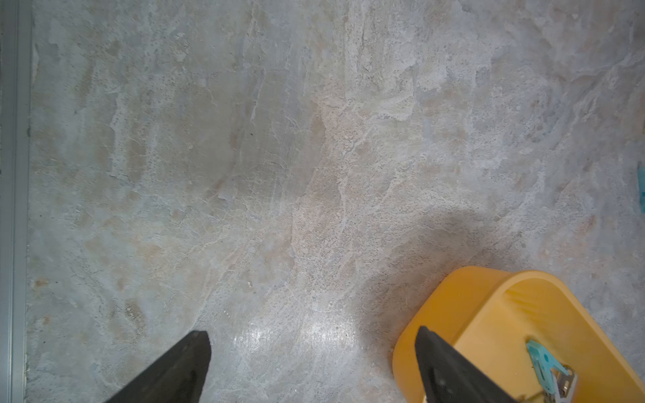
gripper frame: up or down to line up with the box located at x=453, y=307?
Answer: down
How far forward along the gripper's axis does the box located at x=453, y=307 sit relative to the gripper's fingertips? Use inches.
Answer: 2.7
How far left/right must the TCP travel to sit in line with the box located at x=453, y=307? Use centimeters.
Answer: right 11.4
